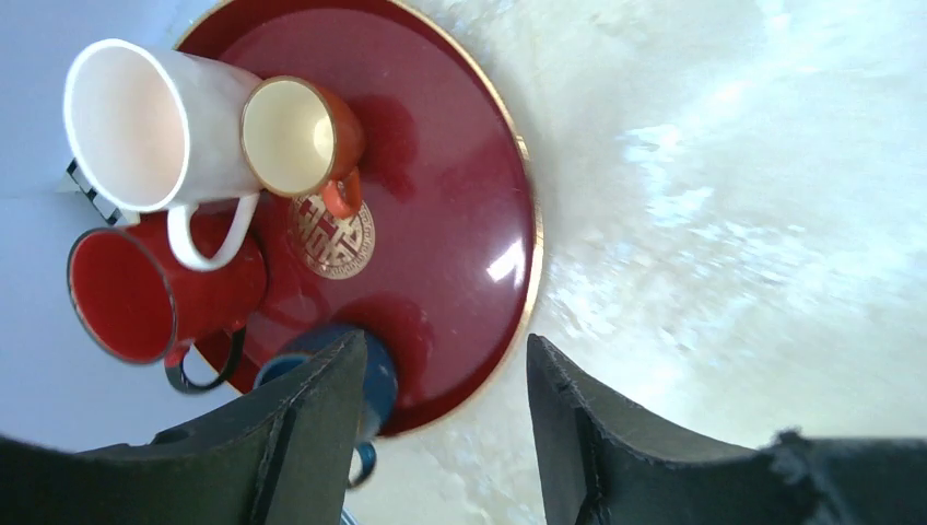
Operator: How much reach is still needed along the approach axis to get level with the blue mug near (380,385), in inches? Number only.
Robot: 2.6
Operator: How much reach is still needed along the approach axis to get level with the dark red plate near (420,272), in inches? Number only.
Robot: 5.0
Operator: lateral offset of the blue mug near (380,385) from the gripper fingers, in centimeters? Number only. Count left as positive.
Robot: 5.0
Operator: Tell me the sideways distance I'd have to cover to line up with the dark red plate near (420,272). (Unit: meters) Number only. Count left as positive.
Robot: 0.025
